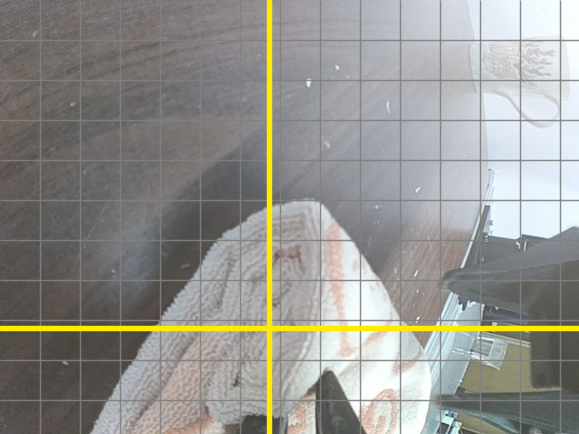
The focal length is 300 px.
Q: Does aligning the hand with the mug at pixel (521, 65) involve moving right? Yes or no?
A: yes
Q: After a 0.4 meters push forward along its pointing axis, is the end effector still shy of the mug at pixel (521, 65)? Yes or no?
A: no
